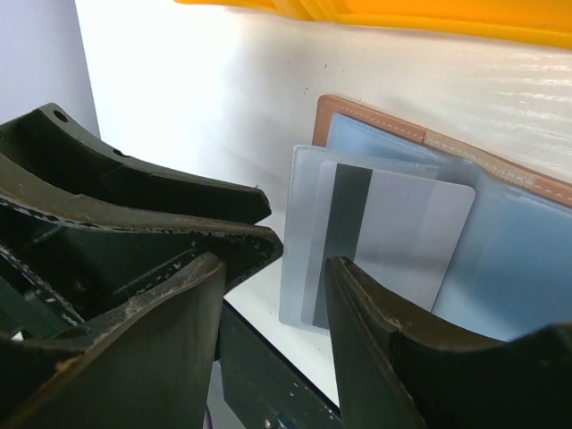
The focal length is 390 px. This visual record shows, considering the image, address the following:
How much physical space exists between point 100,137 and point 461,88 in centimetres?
57.7

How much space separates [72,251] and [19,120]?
7.0 cm

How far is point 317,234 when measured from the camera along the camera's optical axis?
158 millimetres

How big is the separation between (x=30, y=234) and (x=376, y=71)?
0.15m

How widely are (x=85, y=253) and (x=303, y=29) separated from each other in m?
0.14

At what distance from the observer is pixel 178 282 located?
0.11 meters

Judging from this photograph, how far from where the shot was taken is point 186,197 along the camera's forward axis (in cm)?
19.2

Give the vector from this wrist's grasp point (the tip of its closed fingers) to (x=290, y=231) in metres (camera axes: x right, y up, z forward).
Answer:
(0.007, 0.011, 0.014)

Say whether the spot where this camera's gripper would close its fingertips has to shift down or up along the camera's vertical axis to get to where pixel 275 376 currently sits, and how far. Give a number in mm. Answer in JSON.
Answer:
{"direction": "down", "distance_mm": 112}

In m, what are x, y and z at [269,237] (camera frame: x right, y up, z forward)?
(-0.007, -0.010, 0.164)

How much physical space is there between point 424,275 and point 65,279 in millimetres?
140

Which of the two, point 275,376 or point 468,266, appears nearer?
point 468,266

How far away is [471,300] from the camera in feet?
0.50

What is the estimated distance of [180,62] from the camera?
296 mm

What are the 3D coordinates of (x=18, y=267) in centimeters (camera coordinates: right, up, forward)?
(-9.3, -1.8, 13.1)

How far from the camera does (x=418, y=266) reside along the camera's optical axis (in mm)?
155

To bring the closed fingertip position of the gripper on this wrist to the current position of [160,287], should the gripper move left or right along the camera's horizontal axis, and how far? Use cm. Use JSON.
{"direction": "left", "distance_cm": 2.8}

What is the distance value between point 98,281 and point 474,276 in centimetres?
14.8

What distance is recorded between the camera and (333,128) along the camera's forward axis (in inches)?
7.37

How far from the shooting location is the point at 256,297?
30.0 cm

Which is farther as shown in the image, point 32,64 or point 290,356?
point 32,64

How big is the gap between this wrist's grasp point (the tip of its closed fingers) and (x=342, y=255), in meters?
0.03

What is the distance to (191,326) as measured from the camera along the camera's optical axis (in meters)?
0.10

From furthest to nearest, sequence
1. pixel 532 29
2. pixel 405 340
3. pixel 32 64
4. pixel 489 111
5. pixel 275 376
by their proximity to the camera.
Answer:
pixel 32 64 → pixel 275 376 → pixel 489 111 → pixel 532 29 → pixel 405 340

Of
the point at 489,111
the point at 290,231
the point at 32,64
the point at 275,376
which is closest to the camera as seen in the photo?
the point at 489,111

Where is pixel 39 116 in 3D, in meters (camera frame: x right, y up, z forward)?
(-0.111, 0.044, 0.170)
